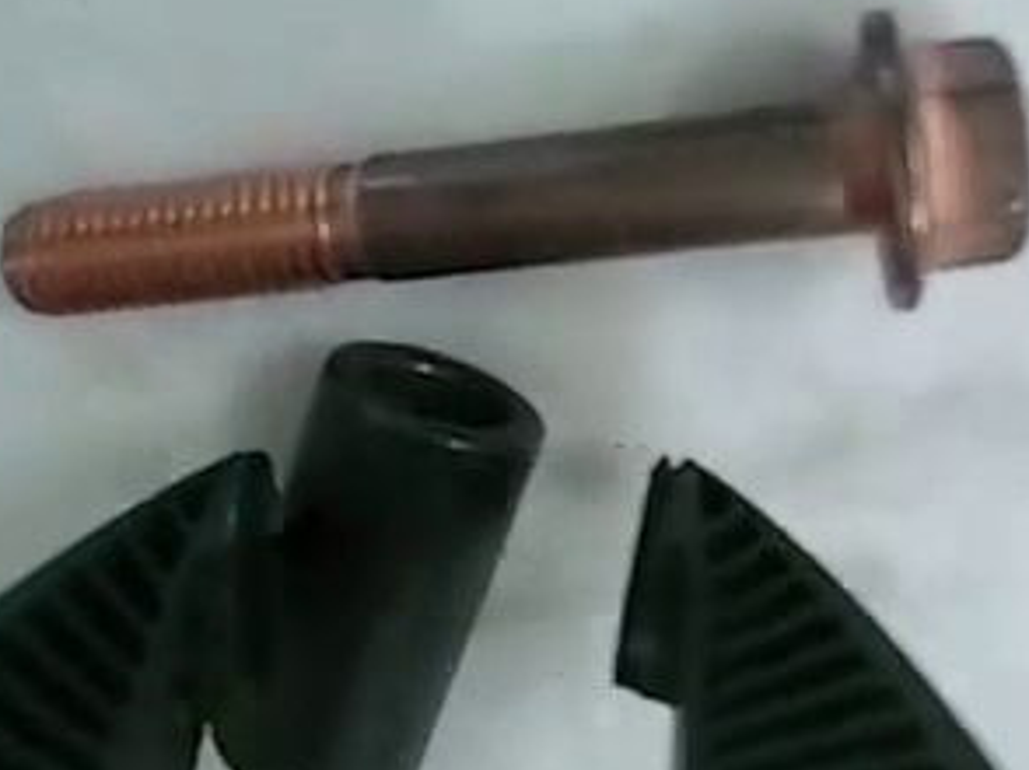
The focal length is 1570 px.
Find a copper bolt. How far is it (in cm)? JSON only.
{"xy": [516, 197], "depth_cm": 12.1}
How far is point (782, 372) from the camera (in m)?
0.13
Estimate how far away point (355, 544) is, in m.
0.12
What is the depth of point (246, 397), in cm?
13.5
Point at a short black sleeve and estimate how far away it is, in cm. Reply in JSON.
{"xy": [376, 617], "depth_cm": 12.4}
